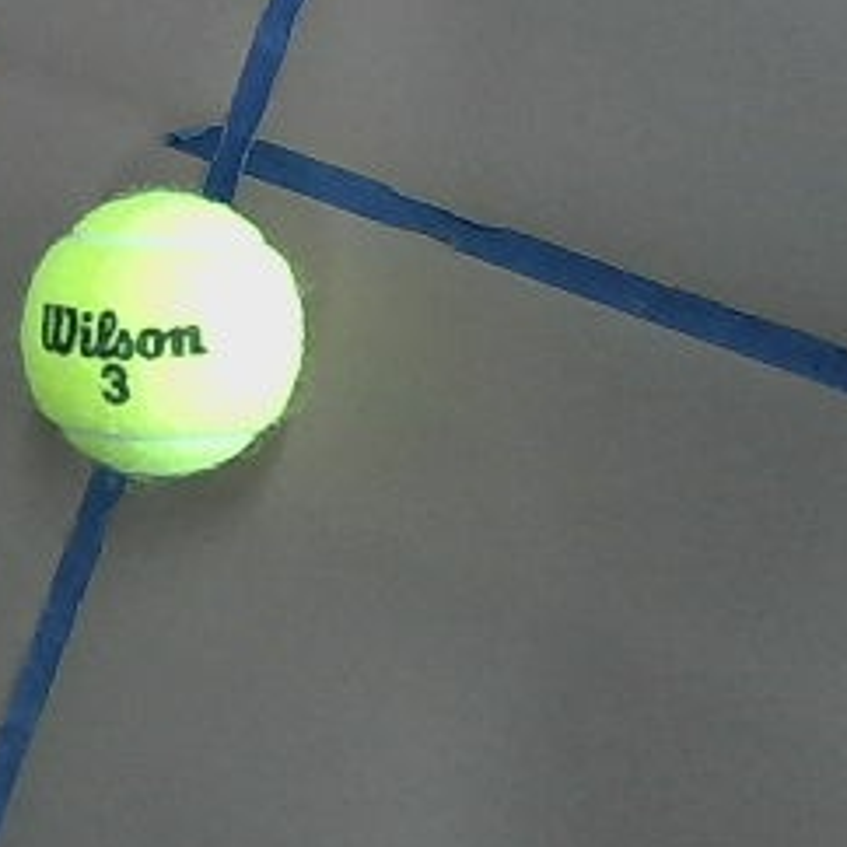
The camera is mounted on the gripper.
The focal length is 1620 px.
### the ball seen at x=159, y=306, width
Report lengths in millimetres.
66

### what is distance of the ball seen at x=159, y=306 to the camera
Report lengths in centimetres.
36.6

